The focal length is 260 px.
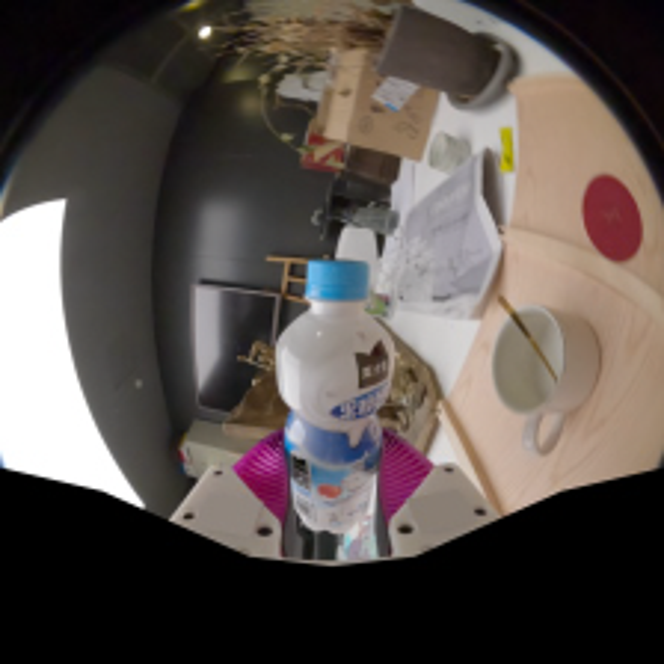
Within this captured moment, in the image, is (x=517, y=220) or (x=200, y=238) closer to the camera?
(x=517, y=220)

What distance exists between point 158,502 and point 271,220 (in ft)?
12.433

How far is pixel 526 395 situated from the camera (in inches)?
6.78

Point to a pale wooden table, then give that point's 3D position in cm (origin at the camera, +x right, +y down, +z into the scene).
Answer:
(475,380), at (19.4, 6.9, 31.2)

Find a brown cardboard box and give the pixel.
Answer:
[386, 105]

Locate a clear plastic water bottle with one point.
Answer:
[342, 386]

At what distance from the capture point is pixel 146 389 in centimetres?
235.8

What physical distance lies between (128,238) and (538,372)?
9.012 ft

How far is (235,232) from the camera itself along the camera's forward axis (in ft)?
7.186

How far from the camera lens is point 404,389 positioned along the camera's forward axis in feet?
1.343

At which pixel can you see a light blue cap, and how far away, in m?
[342, 283], 0.095 m

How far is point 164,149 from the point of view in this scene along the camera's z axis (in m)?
1.701

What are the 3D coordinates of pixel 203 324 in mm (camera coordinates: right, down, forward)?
(-1332, -61, 2410)

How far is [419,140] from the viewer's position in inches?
20.49

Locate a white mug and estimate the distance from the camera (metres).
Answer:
(532,360), 0.189 metres

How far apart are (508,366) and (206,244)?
102.56 inches

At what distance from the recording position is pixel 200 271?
2.299 metres

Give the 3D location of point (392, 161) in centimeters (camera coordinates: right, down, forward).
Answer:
(44.1, -126.1, 159.5)

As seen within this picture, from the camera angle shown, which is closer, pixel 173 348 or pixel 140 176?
pixel 140 176

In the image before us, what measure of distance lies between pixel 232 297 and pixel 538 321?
2461 mm

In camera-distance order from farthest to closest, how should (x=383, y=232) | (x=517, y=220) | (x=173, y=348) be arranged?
1. (x=173, y=348)
2. (x=383, y=232)
3. (x=517, y=220)

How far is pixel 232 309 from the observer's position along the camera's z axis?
2371 millimetres
